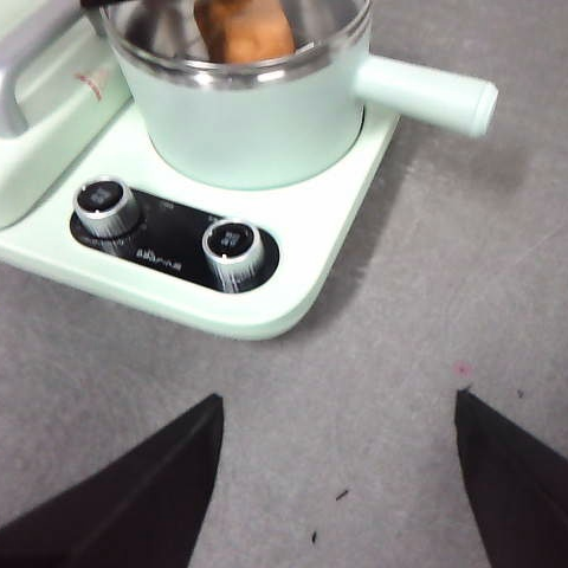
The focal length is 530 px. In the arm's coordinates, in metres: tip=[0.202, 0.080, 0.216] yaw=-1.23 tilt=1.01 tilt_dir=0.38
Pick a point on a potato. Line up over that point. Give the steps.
Potato: pixel (245, 28)
Spot straight below the gripper: (358, 561)
Offset right in the image ≈ -0.056 m
Offset up in the image ≈ 0.251 m
Image right, in the arm's axes = (cos(yaw), sin(yaw)) = (cos(-1.23), sin(-1.23)) = (0.334, -0.942)
Image up, in the arm's axes = (-sin(yaw), cos(yaw)) = (0.942, 0.334)
Move = offset right * image right + offset up * image up = -0.056 * (0.334, -0.942) + 0.251 * (0.942, 0.334) = (0.218, 0.137) m
Goal = tip + move = (0.202, 0.080) + (0.218, 0.137) = (0.420, 0.217) m
Distance to move = sqrt(0.218^2 + 0.137^2) = 0.257 m
Already lined up (within 0.02 m)? 0.257 >= 0.02, so no
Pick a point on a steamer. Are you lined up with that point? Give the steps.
Steamer: pixel (256, 117)
Spot straight below the gripper: (358, 561)
Offset right in the image ≈ -0.049 m
Offset up in the image ≈ 0.202 m
Image right, in the arm's axes = (cos(yaw), sin(yaw)) = (cos(-1.23), sin(-1.23)) = (0.334, -0.942)
Image up, in the arm's axes = (-sin(yaw), cos(yaw)) = (0.942, 0.334)
Move = offset right * image right + offset up * image up = -0.049 * (0.334, -0.942) + 0.202 * (0.942, 0.334) = (0.174, 0.114) m
Goal = tip + move = (0.202, 0.080) + (0.174, 0.114) = (0.376, 0.194) m
Distance to move = sqrt(0.174^2 + 0.114^2) = 0.208 m
Lined up (within 0.02 m)? 0.208 >= 0.02, so no
